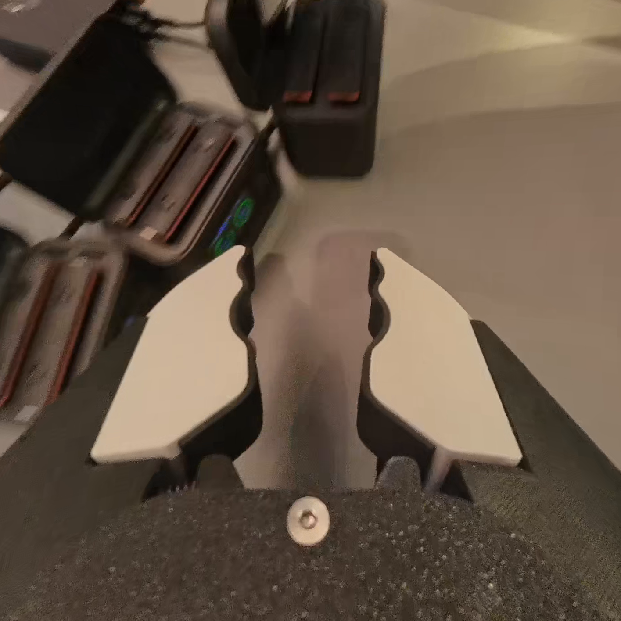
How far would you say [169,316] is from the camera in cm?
9.2

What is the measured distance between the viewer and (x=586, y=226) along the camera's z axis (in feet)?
0.538

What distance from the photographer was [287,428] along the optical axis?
0.167m

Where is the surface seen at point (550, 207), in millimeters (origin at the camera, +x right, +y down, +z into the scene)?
(118, -52, 168)

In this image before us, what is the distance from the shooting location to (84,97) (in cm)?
13.0

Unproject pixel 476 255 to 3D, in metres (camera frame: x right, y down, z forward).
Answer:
(0.081, -0.028, 0.169)

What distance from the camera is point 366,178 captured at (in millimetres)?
187

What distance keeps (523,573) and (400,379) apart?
0.116 ft

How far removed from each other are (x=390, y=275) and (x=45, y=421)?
0.089m

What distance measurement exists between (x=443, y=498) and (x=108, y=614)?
44 millimetres

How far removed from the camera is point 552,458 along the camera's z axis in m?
0.064

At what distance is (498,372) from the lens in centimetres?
7.9

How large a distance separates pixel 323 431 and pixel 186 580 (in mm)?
121

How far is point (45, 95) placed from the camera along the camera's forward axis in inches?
4.61

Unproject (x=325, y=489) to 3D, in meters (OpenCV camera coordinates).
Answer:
(0.007, 0.075, 0.160)

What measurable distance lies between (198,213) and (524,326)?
5.94 inches

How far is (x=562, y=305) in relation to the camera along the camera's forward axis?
0.158 meters

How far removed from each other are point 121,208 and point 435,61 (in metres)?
0.195
